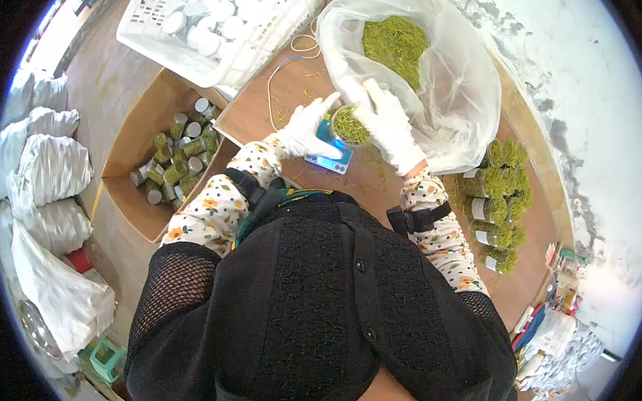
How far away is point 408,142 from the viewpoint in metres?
0.336

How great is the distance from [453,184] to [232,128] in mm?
638

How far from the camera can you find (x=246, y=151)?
13.70 inches

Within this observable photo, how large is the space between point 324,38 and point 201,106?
91.3cm

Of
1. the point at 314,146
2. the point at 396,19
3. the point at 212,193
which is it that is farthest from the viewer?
the point at 396,19

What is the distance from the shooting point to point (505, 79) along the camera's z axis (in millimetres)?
475

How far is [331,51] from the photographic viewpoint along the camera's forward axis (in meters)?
0.429

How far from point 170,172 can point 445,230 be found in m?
1.108

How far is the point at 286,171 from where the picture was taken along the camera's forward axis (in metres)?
0.510

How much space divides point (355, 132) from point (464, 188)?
0.416 meters

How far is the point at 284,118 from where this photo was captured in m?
0.500

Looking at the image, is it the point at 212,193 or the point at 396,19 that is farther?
the point at 396,19

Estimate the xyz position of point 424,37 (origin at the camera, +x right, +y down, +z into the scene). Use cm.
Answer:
(31.4, -50.4, 48.1)

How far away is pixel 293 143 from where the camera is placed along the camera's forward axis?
373mm

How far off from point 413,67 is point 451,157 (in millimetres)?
290

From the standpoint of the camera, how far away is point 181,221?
0.243 metres

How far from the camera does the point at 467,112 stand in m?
0.420

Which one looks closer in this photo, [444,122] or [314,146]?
[314,146]

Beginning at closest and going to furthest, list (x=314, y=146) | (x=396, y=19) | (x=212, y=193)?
(x=212, y=193)
(x=314, y=146)
(x=396, y=19)

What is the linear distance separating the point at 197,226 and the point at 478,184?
2.124 feet

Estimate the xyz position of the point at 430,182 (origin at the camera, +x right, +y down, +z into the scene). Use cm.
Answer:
(17.7, -2.9, 32.5)

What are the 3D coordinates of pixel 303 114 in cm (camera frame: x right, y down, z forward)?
(-3.7, -17.2, 41.7)
